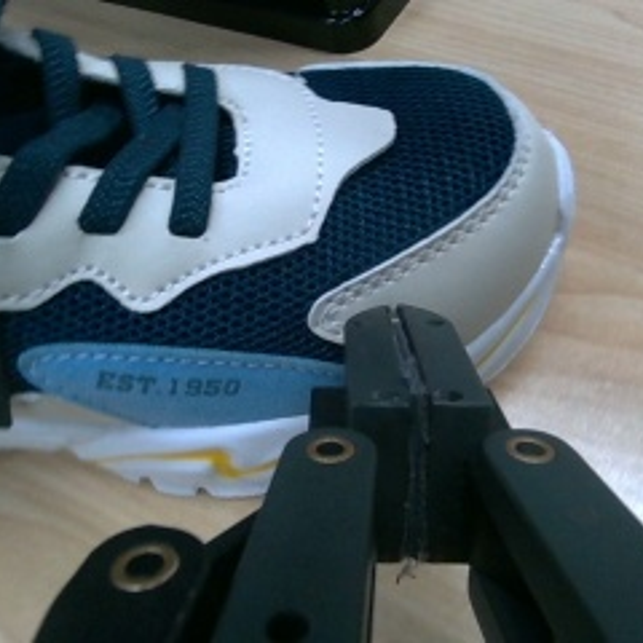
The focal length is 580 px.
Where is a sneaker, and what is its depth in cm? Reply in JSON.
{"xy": [95, 234], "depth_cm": 10.9}
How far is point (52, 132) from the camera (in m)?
0.111
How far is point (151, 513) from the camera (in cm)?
13.6
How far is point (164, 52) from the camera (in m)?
0.227
